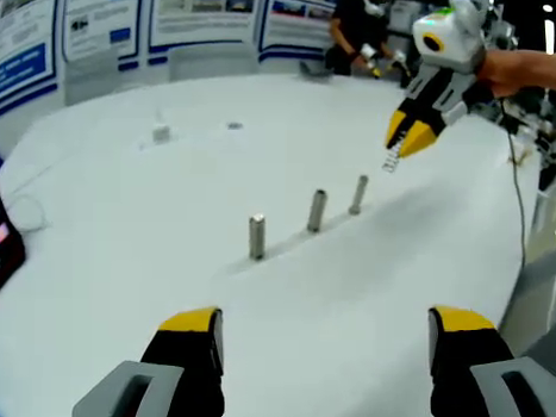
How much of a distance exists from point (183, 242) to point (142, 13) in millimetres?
2038

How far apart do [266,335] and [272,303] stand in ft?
0.114

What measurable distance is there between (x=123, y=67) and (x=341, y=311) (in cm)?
217.9

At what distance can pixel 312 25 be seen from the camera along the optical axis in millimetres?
2049

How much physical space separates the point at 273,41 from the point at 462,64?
232.1 cm

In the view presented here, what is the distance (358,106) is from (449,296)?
722mm

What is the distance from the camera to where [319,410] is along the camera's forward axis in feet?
0.495

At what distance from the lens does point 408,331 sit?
0.203 metres

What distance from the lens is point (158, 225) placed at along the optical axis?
296 millimetres

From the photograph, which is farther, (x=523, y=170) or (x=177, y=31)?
(x=177, y=31)

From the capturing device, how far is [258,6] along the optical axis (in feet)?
5.583

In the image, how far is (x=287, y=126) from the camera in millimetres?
564

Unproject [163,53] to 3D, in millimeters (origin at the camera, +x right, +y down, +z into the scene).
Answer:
(-982, -1201, 1608)

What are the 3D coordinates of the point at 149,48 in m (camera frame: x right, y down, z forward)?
(-1.082, -1.208, 1.515)

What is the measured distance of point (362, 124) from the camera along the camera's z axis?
2.078 feet

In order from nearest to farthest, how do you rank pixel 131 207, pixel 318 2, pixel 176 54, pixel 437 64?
pixel 437 64, pixel 131 207, pixel 176 54, pixel 318 2

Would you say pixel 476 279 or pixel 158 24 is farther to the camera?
pixel 158 24

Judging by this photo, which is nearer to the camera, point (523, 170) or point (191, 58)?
point (523, 170)

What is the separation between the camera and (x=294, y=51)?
2183 millimetres

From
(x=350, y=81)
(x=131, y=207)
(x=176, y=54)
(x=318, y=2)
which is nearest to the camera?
(x=131, y=207)

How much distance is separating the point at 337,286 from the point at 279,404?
134 mm

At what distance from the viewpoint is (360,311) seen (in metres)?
0.224

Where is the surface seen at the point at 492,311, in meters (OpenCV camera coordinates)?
(0.249, 0.133, 0.204)
